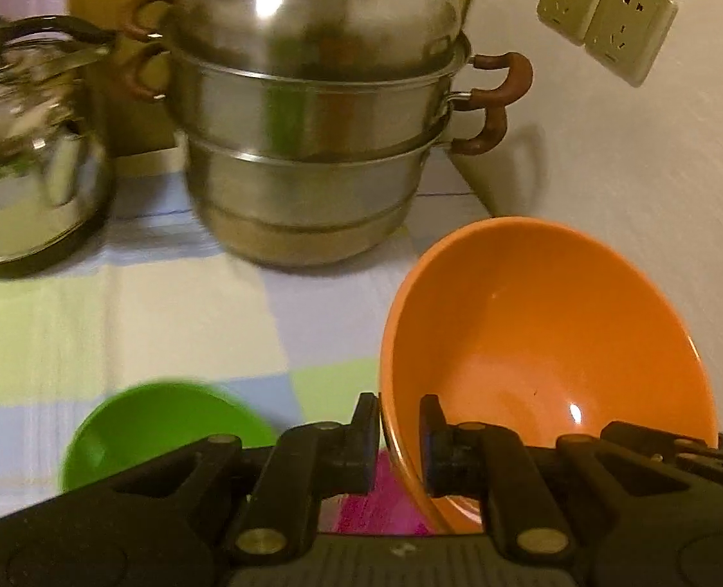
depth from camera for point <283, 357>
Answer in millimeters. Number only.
410
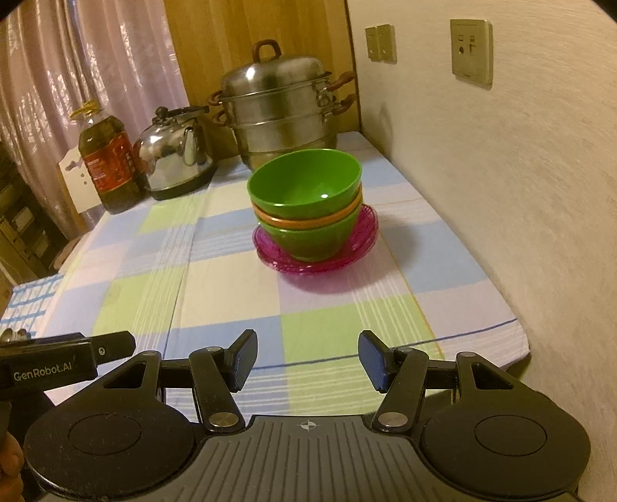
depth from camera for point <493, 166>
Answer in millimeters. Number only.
294
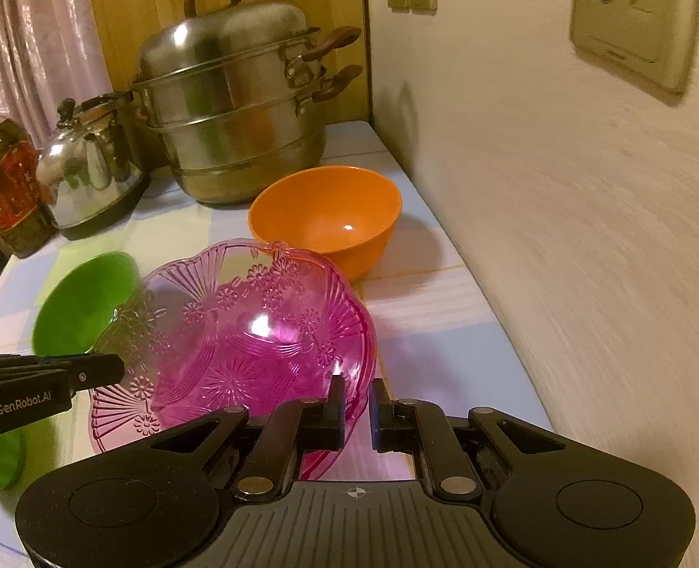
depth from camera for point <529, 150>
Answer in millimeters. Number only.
221
